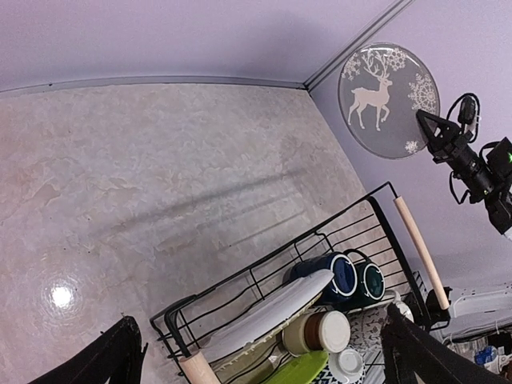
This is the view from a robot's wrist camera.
[request] Quick sanity check: is the dark blue mug at column 340, row 290 closer than 0.1 m to the end effector tips?
[A] Yes [B] No
[reply] [B]
[request] Determine whether the lime-green plate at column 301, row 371 is positioned to the right of the gripper in the frame.
[A] No [B] Yes
[reply] [B]
[request] What's the end-effector-frame vertical offset between the gripper's line and the lime-green plate?
[A] up: 0.280 m [B] down: 0.280 m
[reply] [B]
[request] What is the remaining forward travel for the fingers to reach the lime-green plate?
[A] 0.248 m [B] 0.935 m [C] 0.128 m [D] 0.482 m
[reply] [C]
